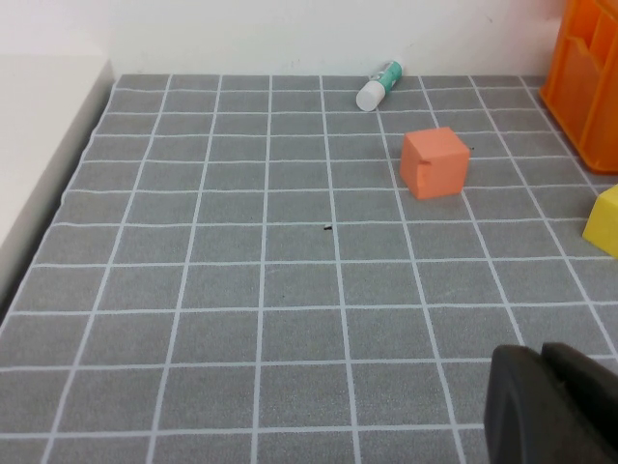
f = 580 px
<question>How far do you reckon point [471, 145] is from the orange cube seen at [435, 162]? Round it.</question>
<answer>Roughly 4 in in a straight line.</answer>
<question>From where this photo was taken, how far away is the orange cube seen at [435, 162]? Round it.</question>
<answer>About 16 in.</answer>
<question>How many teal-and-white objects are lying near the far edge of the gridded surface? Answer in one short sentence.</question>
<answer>There is one teal-and-white object near the far edge.</answer>
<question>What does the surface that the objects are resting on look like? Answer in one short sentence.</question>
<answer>It is a dark grey surface marked with a grid of light lines.</answer>
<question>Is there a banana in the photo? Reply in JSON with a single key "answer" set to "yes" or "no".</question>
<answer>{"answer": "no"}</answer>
